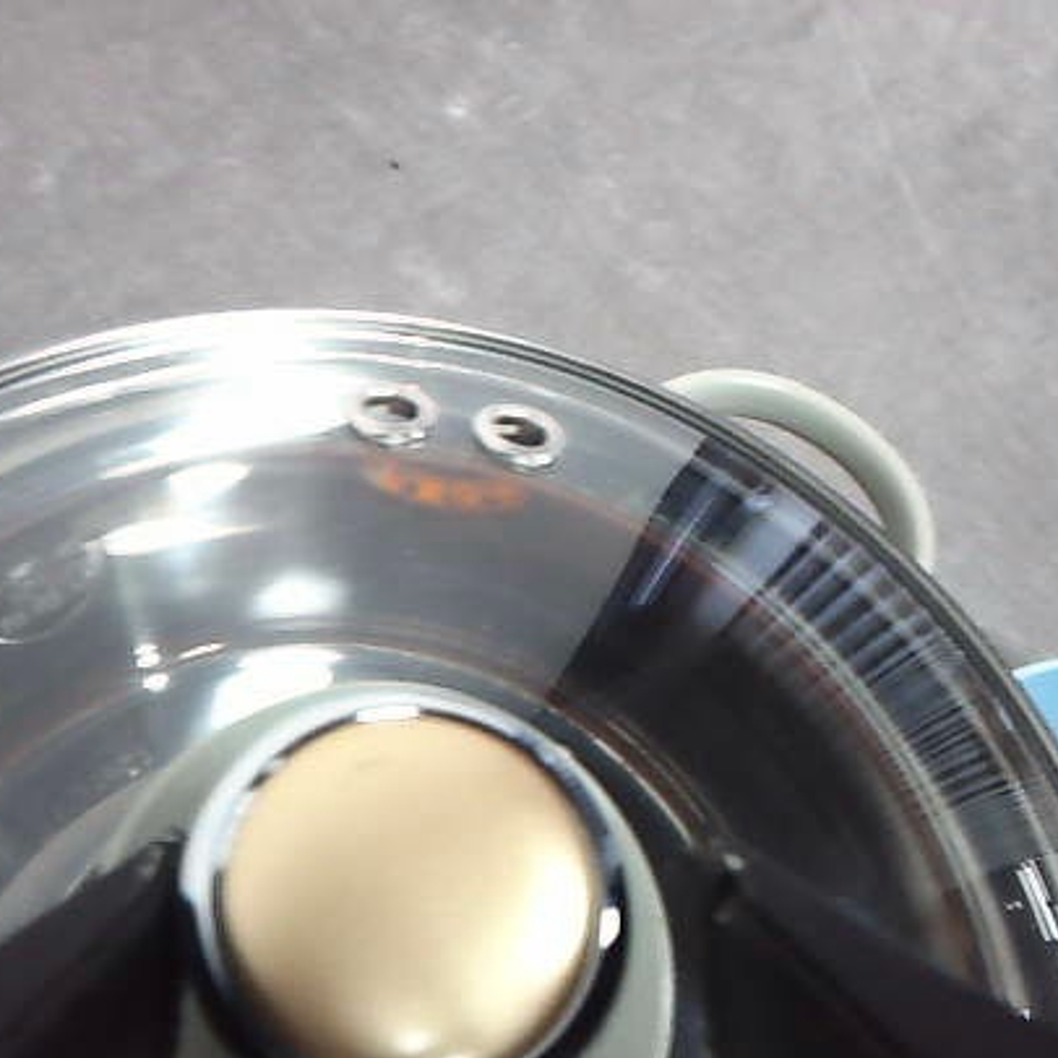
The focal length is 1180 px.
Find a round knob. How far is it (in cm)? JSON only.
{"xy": [410, 892], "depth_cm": 12.4}
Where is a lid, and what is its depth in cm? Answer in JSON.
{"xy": [394, 600], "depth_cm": 24.4}
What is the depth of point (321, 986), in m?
0.12
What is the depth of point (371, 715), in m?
0.13
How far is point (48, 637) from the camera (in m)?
0.22
